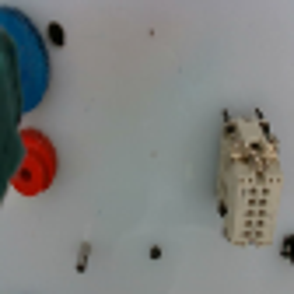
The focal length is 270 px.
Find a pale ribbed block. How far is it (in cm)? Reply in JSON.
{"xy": [246, 180], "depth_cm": 23.9}
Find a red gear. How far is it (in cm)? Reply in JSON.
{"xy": [33, 162], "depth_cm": 32.3}
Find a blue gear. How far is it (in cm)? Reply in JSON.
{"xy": [26, 68], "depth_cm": 30.6}
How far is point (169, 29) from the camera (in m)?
0.27
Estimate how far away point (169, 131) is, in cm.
31.3
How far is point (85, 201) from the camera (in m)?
0.35
